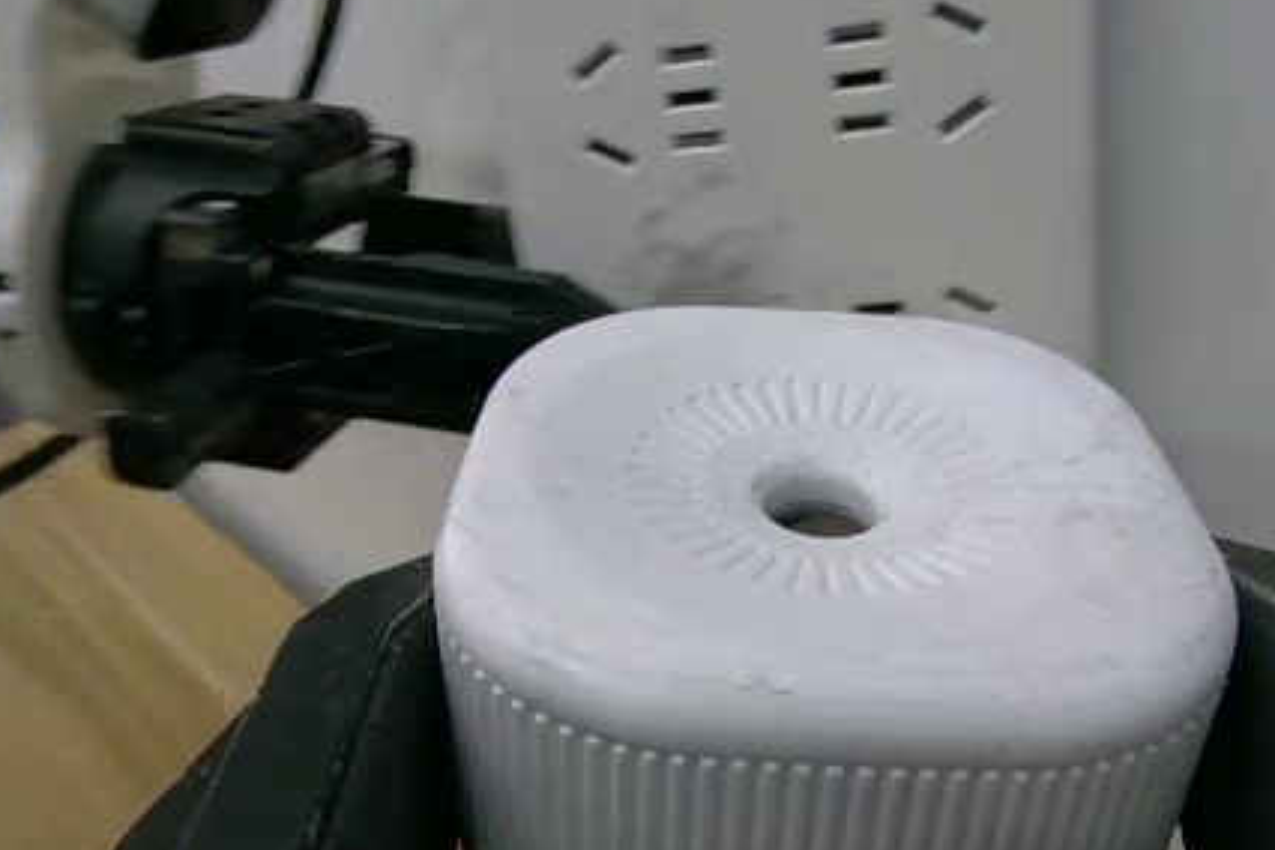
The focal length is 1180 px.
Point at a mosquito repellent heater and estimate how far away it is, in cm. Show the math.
Pixel: (830, 650)
Opposite edges: (447, 695), (1206, 731)
Span in the image = sqrt((1206 - 447)^2 + (731 - 695)^2) = 760 px
Real span ≈ 4.9 cm
Distance from the camera = focal length * real span / span in the image = 1180 * 4.9 / 760 = 7.6 cm
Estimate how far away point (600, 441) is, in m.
0.093
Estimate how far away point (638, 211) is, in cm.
18.7
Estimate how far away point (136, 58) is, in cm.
18.7
